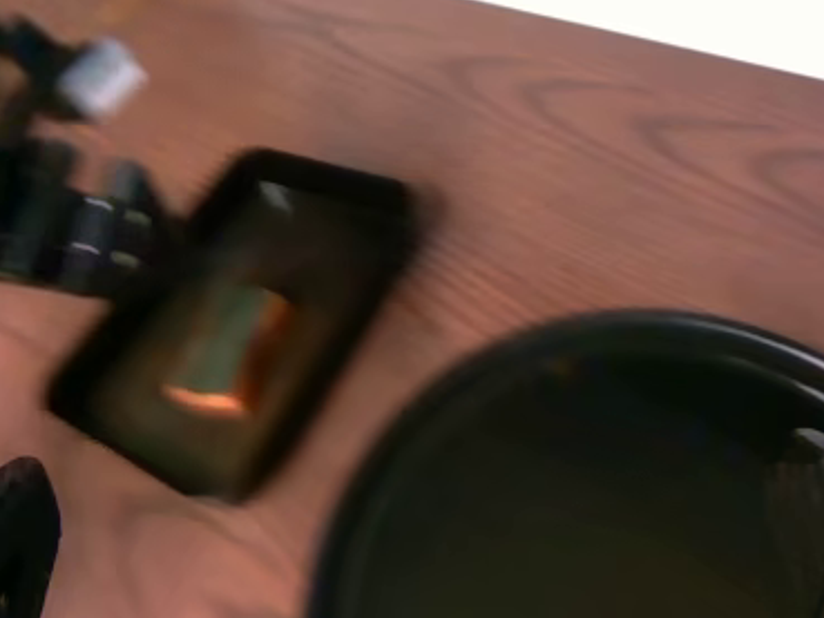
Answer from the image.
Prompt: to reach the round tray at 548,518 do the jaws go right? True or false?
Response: true

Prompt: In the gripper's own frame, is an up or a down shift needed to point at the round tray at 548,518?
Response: Down.

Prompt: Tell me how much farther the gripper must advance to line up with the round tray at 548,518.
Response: Roughly 0.235 metres.

